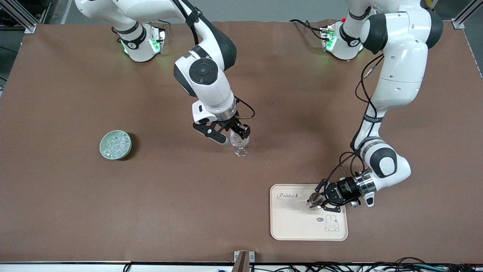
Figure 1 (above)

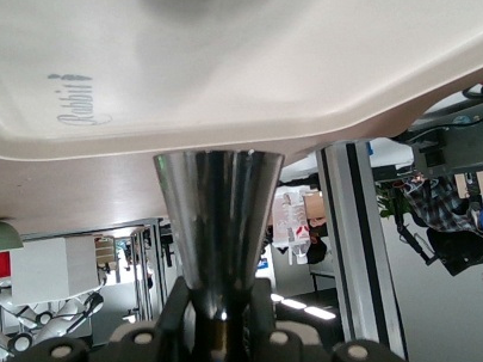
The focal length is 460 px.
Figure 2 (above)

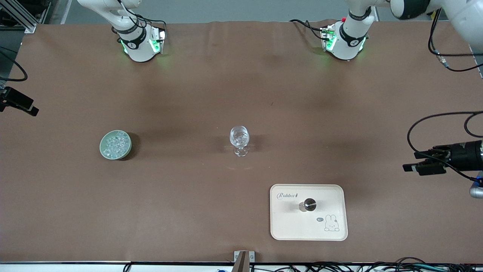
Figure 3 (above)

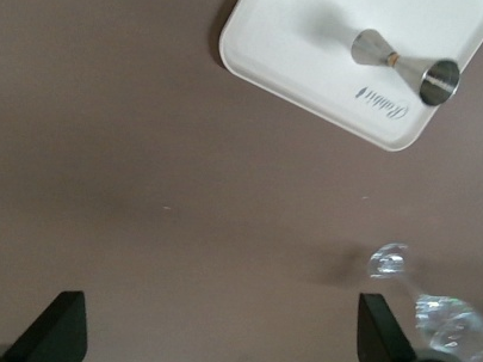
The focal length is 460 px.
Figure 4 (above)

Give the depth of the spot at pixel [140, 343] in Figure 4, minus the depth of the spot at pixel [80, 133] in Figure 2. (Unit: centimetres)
34.6 centimetres
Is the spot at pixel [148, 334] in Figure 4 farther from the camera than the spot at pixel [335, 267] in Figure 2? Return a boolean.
True
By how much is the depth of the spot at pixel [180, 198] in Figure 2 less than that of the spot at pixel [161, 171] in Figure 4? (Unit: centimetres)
36.5 centimetres
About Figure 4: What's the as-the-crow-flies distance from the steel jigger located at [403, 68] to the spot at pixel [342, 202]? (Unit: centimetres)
About 22.9 centimetres
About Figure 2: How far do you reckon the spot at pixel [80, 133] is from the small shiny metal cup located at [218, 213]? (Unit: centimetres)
About 17.5 centimetres
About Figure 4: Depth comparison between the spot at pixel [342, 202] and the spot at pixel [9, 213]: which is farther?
The spot at pixel [342, 202]
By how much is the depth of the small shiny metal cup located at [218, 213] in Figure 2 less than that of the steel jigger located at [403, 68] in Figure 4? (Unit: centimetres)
31.3 centimetres
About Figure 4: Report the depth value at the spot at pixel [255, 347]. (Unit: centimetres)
About 71.5 centimetres
